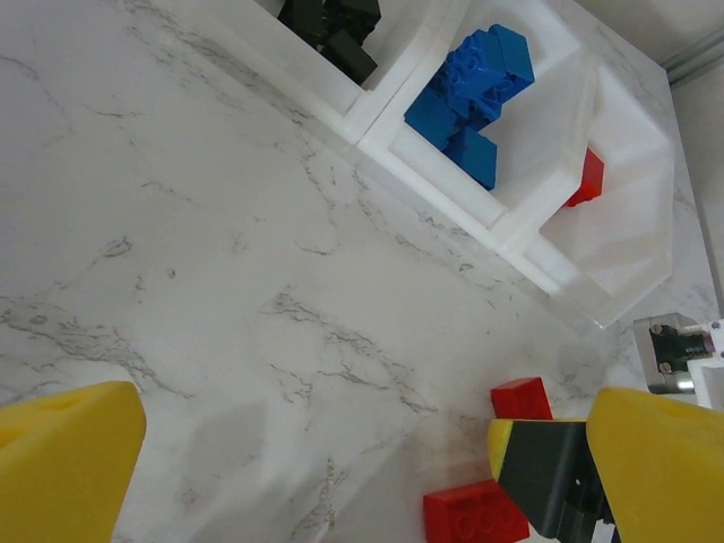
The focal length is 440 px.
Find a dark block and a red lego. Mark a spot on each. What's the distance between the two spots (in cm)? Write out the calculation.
Dark block: at (343, 51), depth ≈ 27.0 cm
Red lego: at (522, 398), depth ≈ 29.0 cm
Difference in the image plane ≈ 24.8 cm
Depth difference = 29.0 - 27.0 = 2.0 cm
Total distance = √(difference in the image plane² + depth difference²) = √(24.8² + 2.0²) = 24.9 cm
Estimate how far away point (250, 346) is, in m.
0.23
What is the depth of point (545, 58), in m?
0.35
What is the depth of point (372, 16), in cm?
29.5
